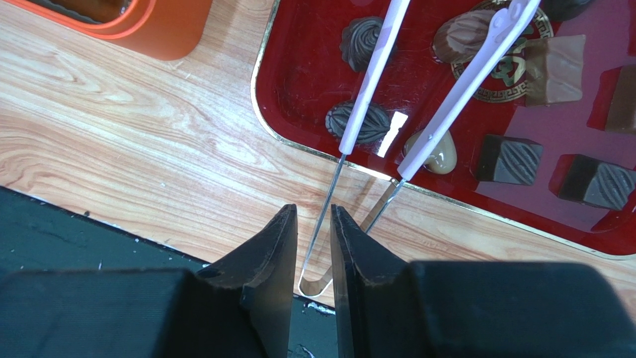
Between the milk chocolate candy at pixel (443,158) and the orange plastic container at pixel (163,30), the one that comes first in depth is the orange plastic container.
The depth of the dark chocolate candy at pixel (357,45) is 162 mm.
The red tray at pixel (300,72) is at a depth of 180 mm.
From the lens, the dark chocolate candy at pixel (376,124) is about 169 mm away.
